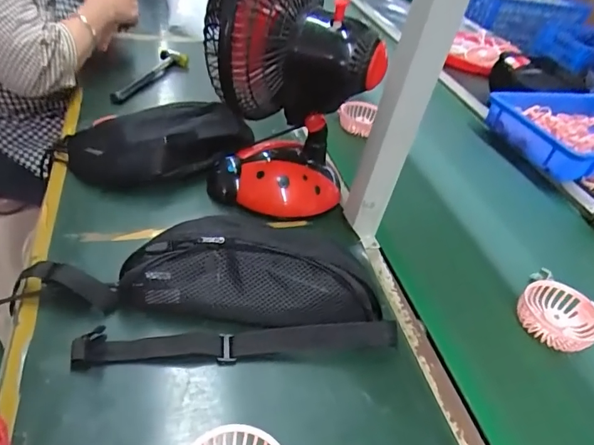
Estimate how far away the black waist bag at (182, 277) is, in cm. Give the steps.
Edge pixels: (14, 292), (353, 255)
Real size ≈ 36.8 cm
Size in the image = sqrt((353 - 14)^2 + (292 - 255)^2) = 341 px
Focal length ≈ 460 px
Distance from the camera = focal length * real size / size in the image = 460 * 36.8 / 341 = 49.6 cm
